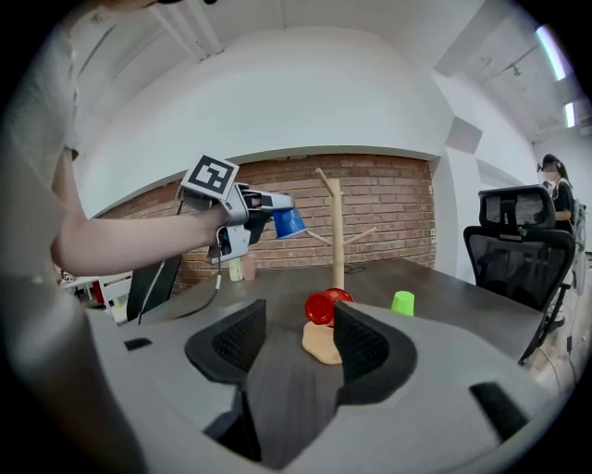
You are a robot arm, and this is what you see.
Input: If I drew a straight line from the blue cup at (288, 222) to the green cup at (402, 302), how long would it be?
Output: 0.319 m
Input: Please report the distance between the lens and the spot at pixel (405, 157).
Output: 0.768 m
Input: Depth-wise, the spot at pixel (199, 178) or the red cup at (321, 308): which comes first?
Output: the spot at pixel (199, 178)
Input: What's the as-the-crow-flies distance from the spot at pixel (370, 214) to the red cup at (321, 308)?
Output: 0.778 m
Input: What's the spatial distance between the tree at (335, 230) and the spot at pixel (405, 157)?
Output: 1.006 m
Input: How far apart are the spot at pixel (294, 185) and the spot at pixel (335, 115) in real space, point to point?
Output: 0.486 m
